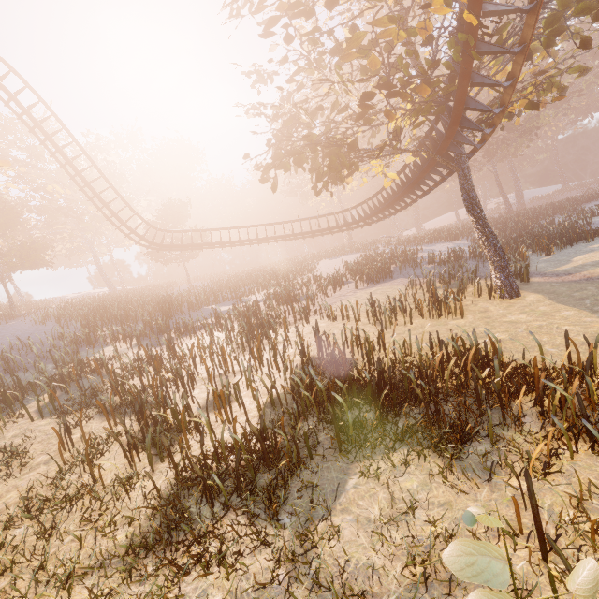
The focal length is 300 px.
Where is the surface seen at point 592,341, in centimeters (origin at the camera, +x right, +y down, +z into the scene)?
(798, 113, 815)

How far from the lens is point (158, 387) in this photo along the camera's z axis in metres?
10.4

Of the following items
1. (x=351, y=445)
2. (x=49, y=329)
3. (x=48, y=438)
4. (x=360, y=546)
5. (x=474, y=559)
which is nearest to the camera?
(x=474, y=559)

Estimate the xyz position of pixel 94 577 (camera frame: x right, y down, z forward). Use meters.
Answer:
(-3.13, 4.24, 4.56)

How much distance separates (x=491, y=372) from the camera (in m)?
7.86

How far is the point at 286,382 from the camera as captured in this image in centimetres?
899

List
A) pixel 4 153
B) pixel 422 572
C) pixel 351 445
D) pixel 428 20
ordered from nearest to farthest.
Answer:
pixel 422 572, pixel 351 445, pixel 428 20, pixel 4 153

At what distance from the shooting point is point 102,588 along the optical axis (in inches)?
173

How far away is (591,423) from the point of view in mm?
5074

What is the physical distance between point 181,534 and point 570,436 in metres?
7.06

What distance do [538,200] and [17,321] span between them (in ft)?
295

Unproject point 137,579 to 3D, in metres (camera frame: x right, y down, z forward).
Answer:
(-2.41, 4.15, 4.44)

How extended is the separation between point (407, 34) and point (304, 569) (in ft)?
41.0

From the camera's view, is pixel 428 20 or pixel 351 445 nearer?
pixel 351 445

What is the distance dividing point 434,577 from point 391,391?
3.85m

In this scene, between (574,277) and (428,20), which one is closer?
(428,20)

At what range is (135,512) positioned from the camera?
537 centimetres

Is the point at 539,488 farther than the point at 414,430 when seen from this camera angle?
No

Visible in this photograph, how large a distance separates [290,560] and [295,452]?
1.72 m

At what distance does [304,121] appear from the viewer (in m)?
10.6

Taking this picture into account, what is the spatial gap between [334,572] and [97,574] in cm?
364

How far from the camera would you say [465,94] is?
31.5 ft

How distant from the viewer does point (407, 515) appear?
189 inches
